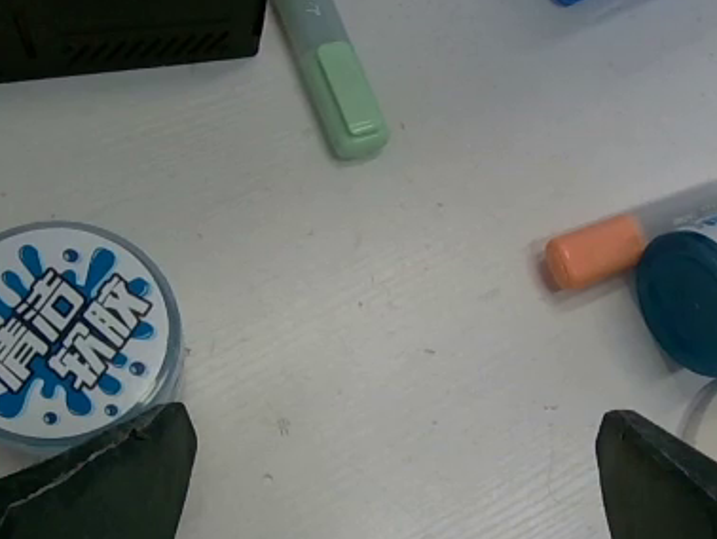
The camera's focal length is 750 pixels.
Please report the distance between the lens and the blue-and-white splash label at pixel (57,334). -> Its depth is about 8.1 inches.
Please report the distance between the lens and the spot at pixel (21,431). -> Its depth is about 7.8 inches.
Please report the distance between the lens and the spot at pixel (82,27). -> Its depth is about 10.6 inches.
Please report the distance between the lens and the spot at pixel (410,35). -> Its depth is about 13.5 inches.
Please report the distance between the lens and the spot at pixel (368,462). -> Its depth is about 11.1 inches.
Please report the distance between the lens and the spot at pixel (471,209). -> Its depth is about 12.7 inches.
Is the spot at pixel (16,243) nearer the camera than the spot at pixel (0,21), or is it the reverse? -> The spot at pixel (16,243), I think.
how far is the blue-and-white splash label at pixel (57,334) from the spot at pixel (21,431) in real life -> Around 1.1 inches, point to point.
